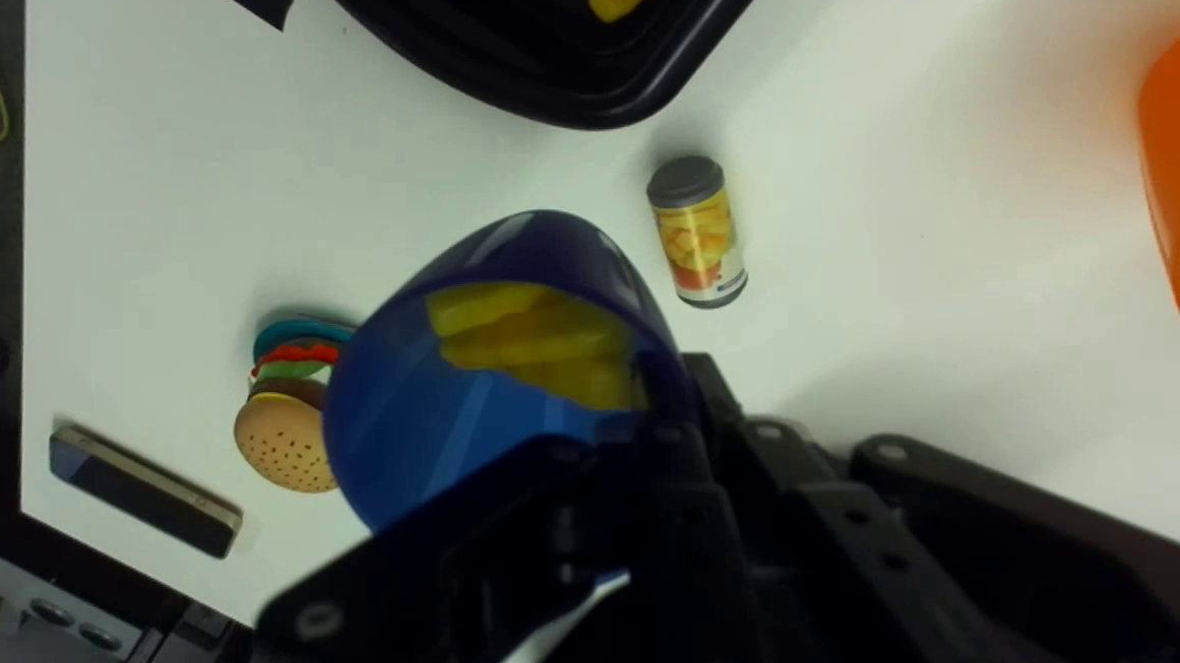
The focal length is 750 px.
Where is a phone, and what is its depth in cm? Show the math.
Position in the image: (145, 493)
Edge pixels: (49, 442), (235, 537)
Size in the image = sqrt((235 - 49)^2 + (537 - 442)^2) = 209 px
True size: about 14.6 cm
Depth = focal length * true size / size in the image = 750 * 14.6 / 209 = 52.4 cm
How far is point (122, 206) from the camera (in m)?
0.37
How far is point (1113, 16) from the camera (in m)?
0.21
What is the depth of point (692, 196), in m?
0.26
